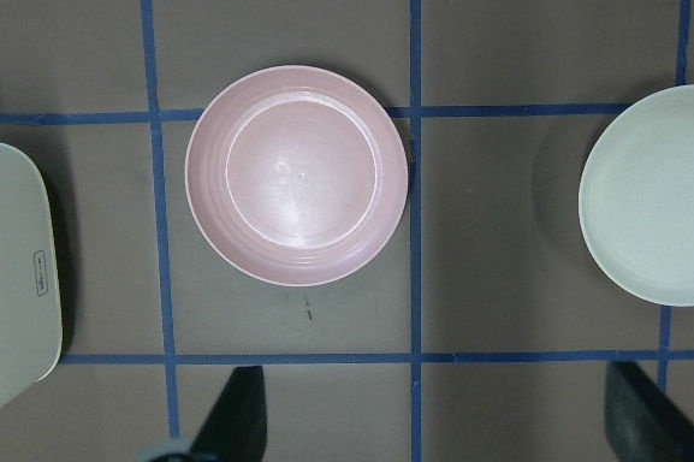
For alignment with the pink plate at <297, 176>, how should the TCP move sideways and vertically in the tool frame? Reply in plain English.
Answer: The move is 10.1 centimetres left and 1.5 centimetres up.
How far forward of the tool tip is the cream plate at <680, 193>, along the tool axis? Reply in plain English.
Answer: 36.2 centimetres ahead.
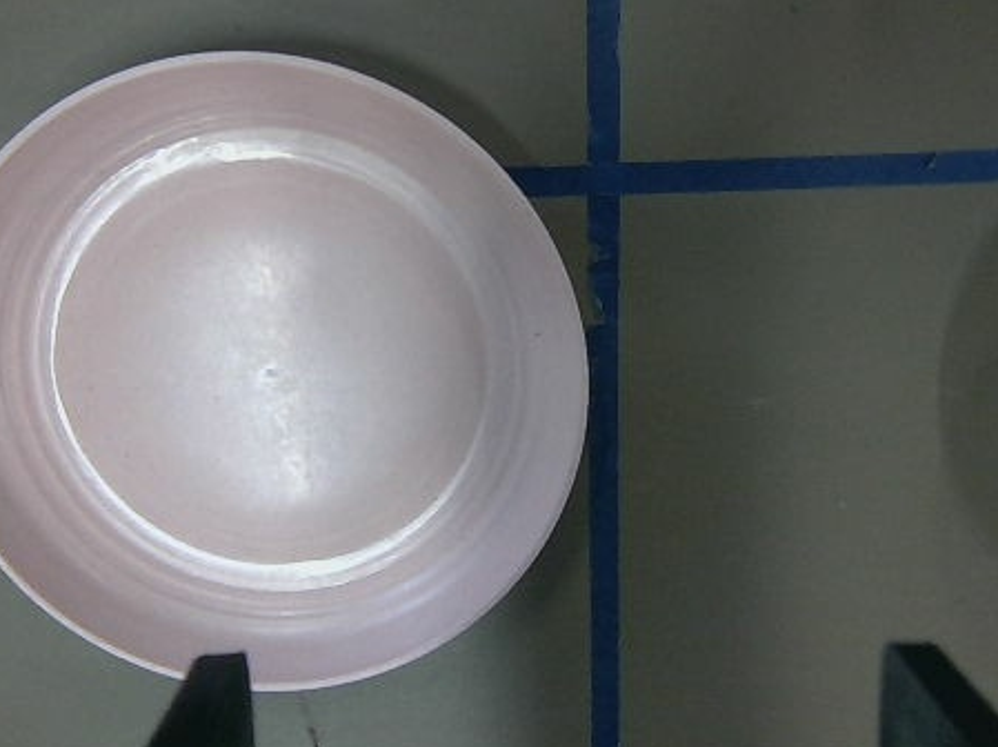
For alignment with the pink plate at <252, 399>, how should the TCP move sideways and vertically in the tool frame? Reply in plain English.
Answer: The move is 8.8 centimetres left and 0.6 centimetres up.
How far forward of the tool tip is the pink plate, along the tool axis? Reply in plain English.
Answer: 17.8 centimetres ahead.
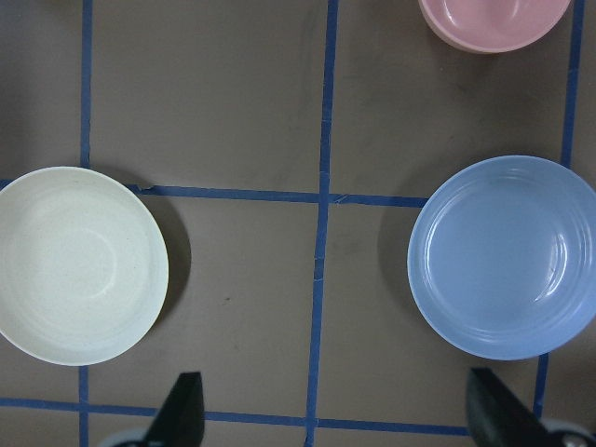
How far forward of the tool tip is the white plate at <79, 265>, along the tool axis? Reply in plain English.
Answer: 28.9 centimetres ahead.
